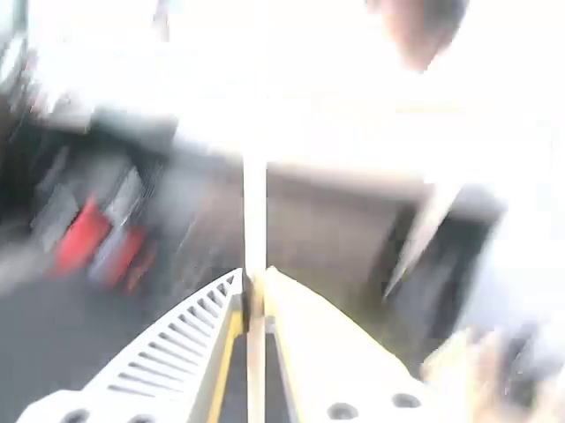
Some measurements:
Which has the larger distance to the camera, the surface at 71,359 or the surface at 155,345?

The surface at 71,359.

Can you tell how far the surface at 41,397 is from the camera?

0.379 m.

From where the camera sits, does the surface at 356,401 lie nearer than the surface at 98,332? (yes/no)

Yes.

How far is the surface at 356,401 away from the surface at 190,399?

0.031 m.

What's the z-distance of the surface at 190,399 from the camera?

0.075 m.

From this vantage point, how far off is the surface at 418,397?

0.075 m.

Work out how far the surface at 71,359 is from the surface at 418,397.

0.445 m.

